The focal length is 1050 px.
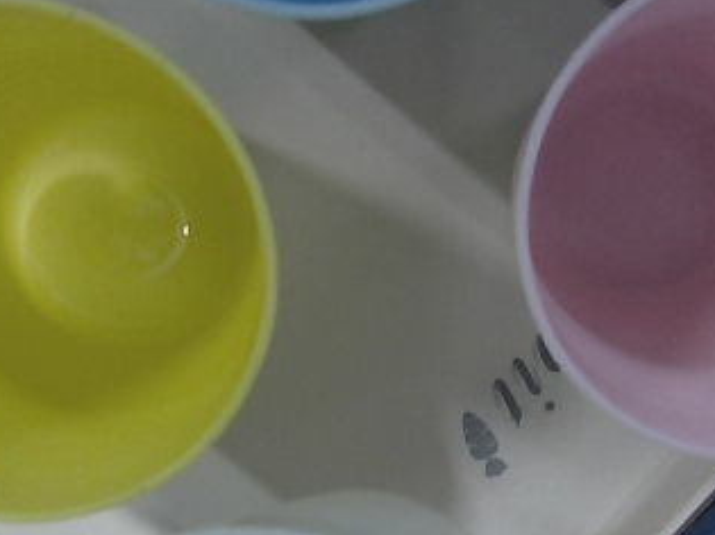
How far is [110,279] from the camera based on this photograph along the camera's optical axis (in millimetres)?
229

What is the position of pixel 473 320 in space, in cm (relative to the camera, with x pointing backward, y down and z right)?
(-23.4, 1.2, 2.6)

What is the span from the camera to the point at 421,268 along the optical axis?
0.232m

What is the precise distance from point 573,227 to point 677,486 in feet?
0.221

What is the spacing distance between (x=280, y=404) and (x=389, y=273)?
3.9cm

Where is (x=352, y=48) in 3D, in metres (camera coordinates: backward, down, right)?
(-0.227, -0.046, -0.001)

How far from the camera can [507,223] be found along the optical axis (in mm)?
231

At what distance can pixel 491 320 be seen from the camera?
0.234 metres

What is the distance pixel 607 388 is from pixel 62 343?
0.116 metres

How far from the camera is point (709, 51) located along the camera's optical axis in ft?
0.663

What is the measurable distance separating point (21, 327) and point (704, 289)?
0.470 feet

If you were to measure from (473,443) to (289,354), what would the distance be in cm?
4.7

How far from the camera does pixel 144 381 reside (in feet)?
0.714

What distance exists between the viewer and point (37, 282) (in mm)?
229

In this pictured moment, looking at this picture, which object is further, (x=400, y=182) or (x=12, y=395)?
(x=400, y=182)

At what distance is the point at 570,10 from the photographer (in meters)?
0.226

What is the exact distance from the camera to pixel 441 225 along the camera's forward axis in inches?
9.05

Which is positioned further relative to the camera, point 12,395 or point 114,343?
point 114,343

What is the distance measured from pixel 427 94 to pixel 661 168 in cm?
5.4

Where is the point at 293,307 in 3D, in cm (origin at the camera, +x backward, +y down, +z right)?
(-23.4, 0.9, -1.4)

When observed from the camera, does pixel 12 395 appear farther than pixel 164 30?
No
